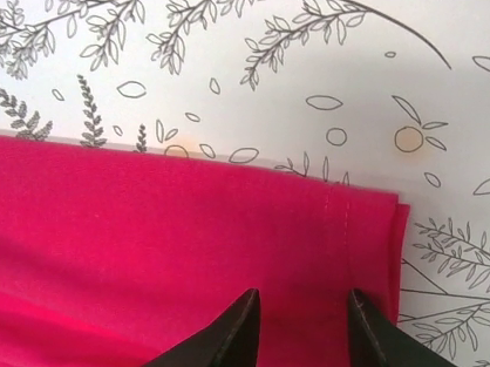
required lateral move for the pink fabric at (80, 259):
left
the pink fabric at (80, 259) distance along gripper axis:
2cm
